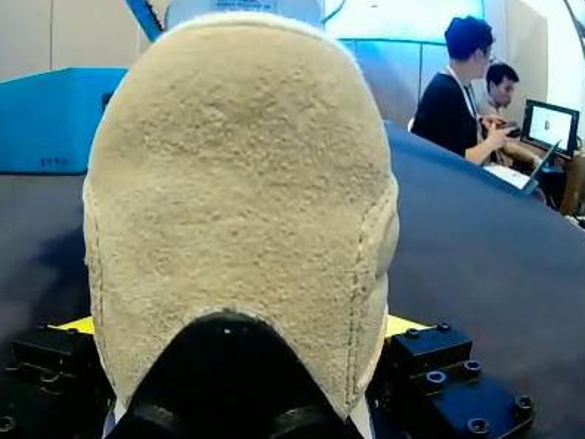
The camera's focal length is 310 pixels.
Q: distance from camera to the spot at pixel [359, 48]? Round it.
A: 188 centimetres.
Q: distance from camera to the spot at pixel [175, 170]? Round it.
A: 6 centimetres.
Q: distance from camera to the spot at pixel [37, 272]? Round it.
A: 15 centimetres.
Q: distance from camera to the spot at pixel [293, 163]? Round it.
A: 6 centimetres.
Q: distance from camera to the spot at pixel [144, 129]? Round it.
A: 6 centimetres.
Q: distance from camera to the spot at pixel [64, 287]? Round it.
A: 15 centimetres.
